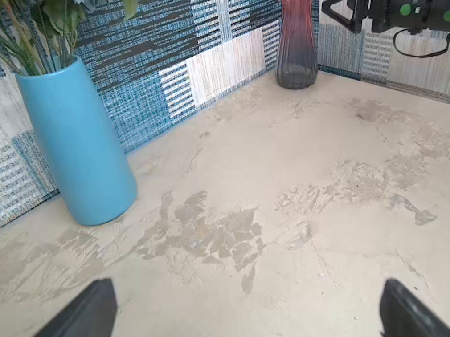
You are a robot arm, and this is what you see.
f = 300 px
Work out how long the blue vase is. (in millimetres) Return JSON. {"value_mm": 208}
